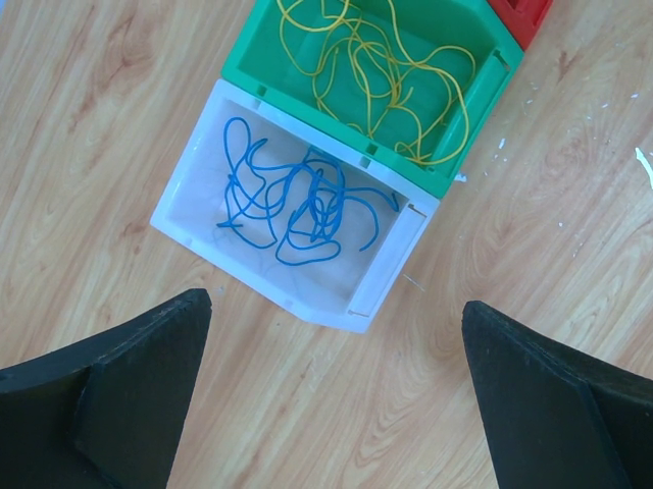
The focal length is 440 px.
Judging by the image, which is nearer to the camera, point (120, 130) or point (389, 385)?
point (389, 385)

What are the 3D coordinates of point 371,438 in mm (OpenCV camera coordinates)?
(40, 170, 381)

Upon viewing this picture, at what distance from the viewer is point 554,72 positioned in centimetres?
33.8

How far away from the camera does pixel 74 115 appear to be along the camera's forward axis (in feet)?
1.43

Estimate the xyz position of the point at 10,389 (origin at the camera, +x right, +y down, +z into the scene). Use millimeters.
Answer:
(-47, 21, 65)

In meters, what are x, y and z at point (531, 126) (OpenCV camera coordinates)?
(0.162, -0.093, 0.343)

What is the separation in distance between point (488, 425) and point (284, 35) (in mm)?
314

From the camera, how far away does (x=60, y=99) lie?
0.44 meters

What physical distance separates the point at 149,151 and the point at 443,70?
274mm

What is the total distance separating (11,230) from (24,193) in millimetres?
42

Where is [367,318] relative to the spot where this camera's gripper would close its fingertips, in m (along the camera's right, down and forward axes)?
(0.030, 0.038, 0.194)

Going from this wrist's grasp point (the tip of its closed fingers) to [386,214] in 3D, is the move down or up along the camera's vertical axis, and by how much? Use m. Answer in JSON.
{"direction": "up", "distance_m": 0.045}

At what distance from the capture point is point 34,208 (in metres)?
0.45

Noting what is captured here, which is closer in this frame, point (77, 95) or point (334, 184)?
point (334, 184)

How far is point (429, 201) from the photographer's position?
0.32 m

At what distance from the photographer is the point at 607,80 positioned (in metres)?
0.33

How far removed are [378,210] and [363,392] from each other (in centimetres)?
15.9

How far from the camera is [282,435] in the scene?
0.40 meters

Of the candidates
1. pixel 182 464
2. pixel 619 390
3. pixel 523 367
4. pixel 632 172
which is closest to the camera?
pixel 619 390

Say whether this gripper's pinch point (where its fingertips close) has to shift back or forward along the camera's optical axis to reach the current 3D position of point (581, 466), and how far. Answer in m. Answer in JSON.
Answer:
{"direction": "back", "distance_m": 0.074}

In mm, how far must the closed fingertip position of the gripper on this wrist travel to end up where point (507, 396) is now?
62

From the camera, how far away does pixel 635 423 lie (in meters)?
0.06

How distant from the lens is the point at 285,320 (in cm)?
39.6

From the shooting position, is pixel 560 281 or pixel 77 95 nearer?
pixel 560 281

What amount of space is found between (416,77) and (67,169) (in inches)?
13.63

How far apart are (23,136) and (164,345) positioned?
45.0cm

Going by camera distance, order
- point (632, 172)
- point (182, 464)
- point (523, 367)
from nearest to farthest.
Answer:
point (523, 367)
point (632, 172)
point (182, 464)
